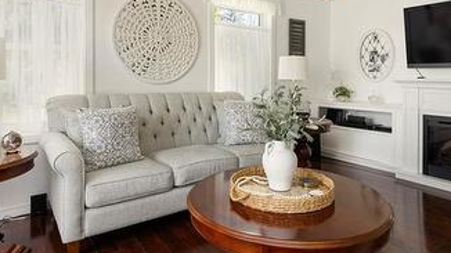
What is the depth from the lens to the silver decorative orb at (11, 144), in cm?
214.5
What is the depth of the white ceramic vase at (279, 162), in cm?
162.5
